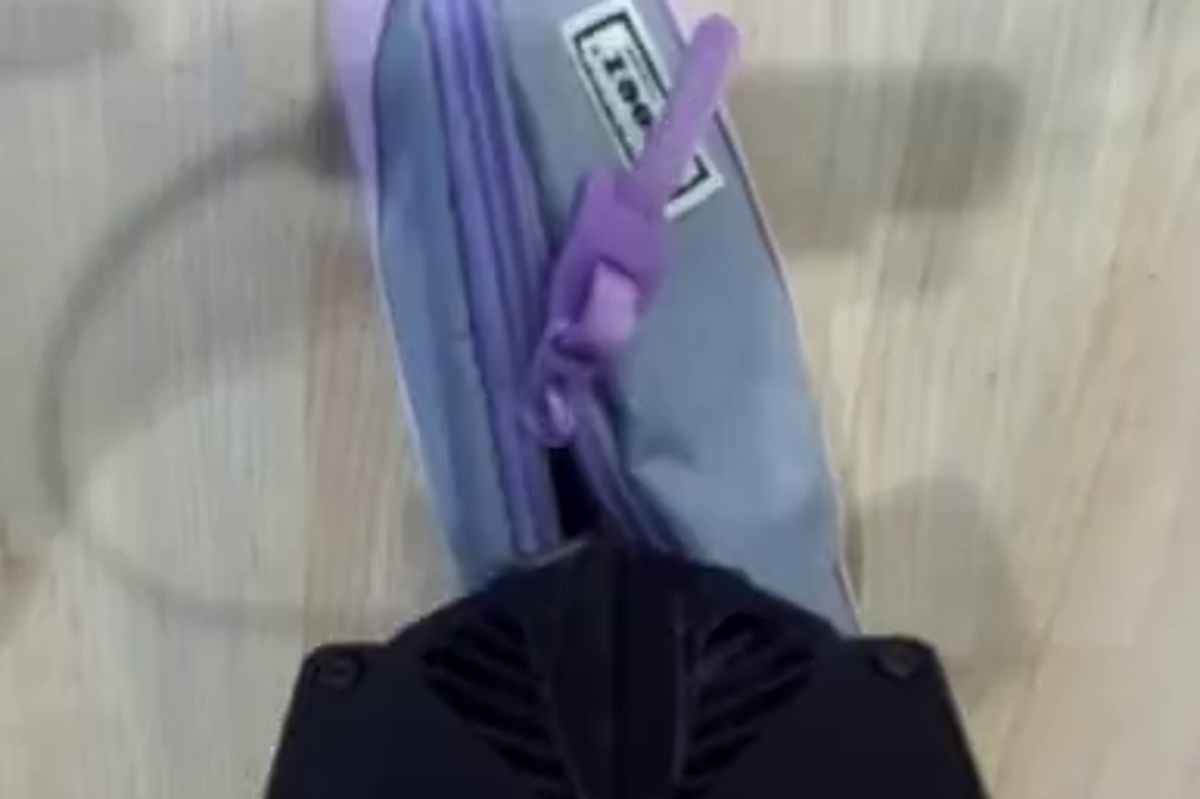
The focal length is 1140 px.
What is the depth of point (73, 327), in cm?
27.0
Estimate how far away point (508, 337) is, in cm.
18.6
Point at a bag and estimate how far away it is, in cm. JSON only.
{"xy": [582, 287], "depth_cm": 17.8}
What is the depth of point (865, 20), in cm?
25.7
